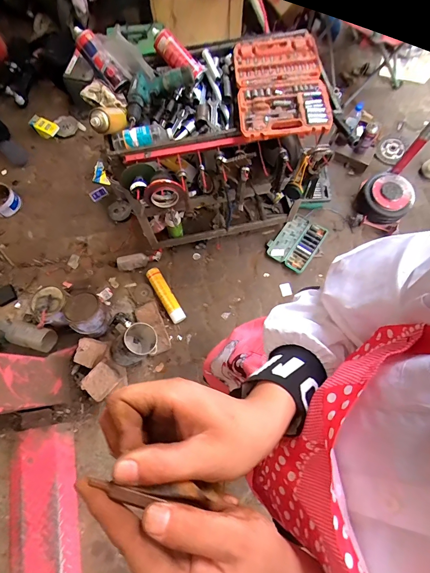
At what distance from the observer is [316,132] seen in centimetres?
86.2

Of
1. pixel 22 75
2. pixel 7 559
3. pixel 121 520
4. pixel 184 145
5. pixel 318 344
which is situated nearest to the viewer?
pixel 121 520

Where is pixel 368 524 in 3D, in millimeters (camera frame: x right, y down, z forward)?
(110, 171, 226)

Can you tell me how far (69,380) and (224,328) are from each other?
2.331 ft

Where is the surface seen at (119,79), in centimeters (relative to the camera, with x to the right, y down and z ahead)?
(-28.1, -60.9, 92.8)

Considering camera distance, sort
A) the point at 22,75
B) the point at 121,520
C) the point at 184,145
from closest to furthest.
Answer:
the point at 121,520 → the point at 184,145 → the point at 22,75

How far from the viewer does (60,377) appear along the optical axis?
1.28m

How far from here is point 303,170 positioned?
3.220 feet

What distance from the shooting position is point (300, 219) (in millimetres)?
1614

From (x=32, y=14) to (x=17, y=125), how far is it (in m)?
0.69

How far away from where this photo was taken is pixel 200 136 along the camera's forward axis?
89.6 cm

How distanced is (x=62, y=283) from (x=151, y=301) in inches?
17.96

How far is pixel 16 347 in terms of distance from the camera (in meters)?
1.49

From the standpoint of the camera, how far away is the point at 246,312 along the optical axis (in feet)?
4.99

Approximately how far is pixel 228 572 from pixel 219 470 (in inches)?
2.12

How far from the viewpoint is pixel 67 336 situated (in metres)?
1.49

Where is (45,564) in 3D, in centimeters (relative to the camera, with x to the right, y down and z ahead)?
(-64.5, 105.7, 119.8)

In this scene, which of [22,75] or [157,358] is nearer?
[157,358]

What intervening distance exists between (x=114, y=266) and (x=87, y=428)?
747 millimetres

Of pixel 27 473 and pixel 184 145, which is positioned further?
pixel 27 473

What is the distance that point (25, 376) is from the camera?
41.65 inches

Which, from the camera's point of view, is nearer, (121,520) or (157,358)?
(121,520)

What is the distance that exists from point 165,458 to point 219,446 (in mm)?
37
